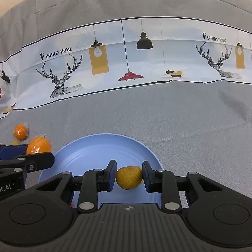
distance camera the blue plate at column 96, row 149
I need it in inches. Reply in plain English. In this image, the depth of the blue plate at column 96, row 149 is roughly 9.9 in.
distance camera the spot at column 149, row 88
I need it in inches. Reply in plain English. In this image, the depth of the spot at column 149, row 88 is roughly 15.4 in.
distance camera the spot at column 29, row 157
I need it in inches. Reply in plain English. In this image, the depth of the spot at column 29, row 157 is roughly 4.8 in.
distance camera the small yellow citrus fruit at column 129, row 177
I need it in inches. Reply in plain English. In this image, the depth of the small yellow citrus fruit at column 129, row 177 is roughly 4.8 in.
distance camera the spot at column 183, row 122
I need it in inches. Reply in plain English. In this image, the depth of the spot at column 183, row 122 is roughly 11.4 in.
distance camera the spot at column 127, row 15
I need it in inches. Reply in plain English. In this image, the depth of the spot at column 127, row 15 is roughly 15.6 in.
